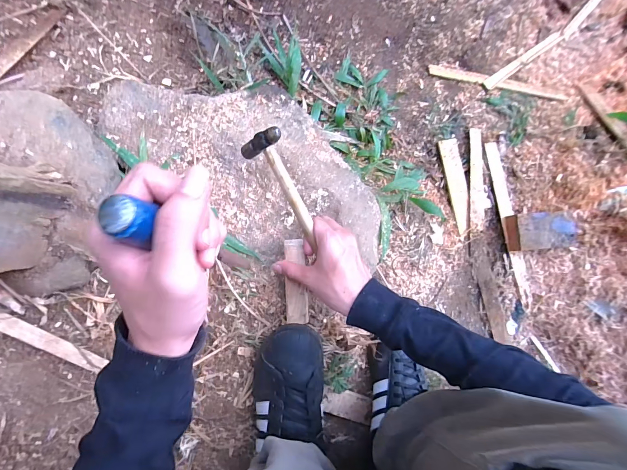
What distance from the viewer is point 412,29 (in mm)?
783

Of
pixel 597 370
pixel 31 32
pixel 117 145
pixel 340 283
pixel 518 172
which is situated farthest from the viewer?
pixel 518 172

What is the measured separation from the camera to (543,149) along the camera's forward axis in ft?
2.596

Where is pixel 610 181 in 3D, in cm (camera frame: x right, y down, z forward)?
(73.8, -13.3, 77.9)

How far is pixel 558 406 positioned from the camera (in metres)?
0.197

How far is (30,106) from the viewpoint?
351 mm

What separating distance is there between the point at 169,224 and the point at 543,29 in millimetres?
1191

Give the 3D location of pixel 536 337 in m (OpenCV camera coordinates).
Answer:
(0.512, 0.235, 0.722)

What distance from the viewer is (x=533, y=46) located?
87.6 centimetres

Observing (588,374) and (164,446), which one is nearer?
(164,446)

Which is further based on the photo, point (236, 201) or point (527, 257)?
point (527, 257)

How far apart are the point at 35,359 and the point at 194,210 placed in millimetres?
394

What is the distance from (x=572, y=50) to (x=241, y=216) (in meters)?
1.117

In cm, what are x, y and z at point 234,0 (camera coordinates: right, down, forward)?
(-14.9, -44.0, 58.9)

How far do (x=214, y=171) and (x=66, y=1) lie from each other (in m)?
0.362

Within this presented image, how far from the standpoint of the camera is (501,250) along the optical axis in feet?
2.455

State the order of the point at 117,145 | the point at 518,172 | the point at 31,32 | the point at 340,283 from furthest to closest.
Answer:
the point at 518,172 → the point at 31,32 → the point at 117,145 → the point at 340,283

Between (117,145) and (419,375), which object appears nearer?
(117,145)

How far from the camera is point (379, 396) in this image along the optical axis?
499 mm

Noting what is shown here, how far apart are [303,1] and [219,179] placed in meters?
0.483

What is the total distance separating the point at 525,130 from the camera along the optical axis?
0.792 metres

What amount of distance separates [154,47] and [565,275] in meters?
0.967

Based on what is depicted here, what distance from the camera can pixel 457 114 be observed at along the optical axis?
74.2 centimetres
